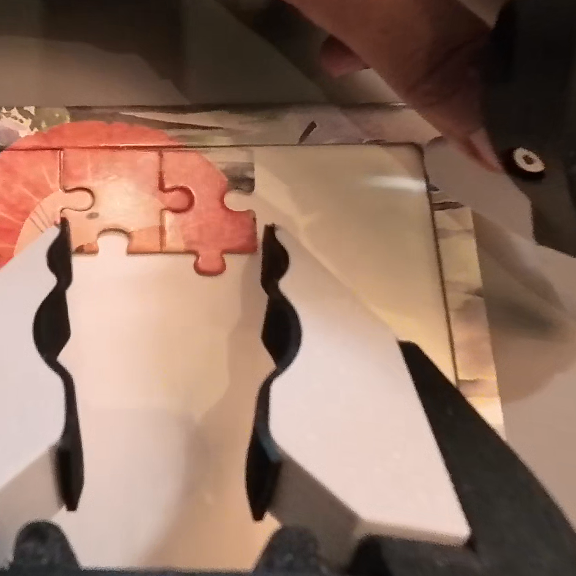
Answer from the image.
The distance from the camera to the spot at pixel (160, 317) exceeds that to the spot at pixel (573, 202) by 4.2 centimeters.
The z-distance from the camera to the spot at pixel (226, 54) is 17.0 centimeters.
In camera coordinates, the spot at pixel (103, 356) has a depth of 14.4 centimeters.
